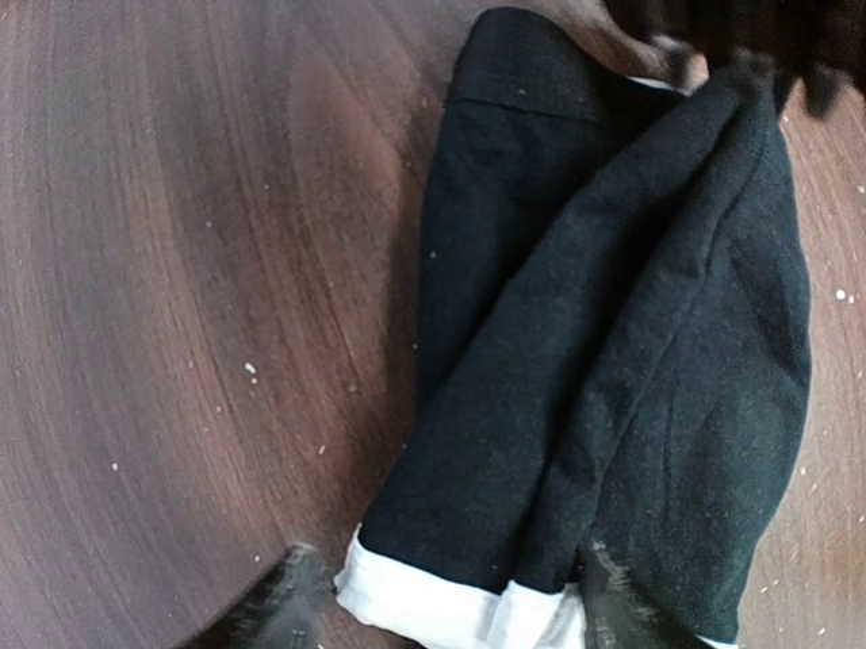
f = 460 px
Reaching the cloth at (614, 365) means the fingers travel 0.03 m right, 0.05 m up and 0.01 m forward.
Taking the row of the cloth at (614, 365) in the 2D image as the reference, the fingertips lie below it.
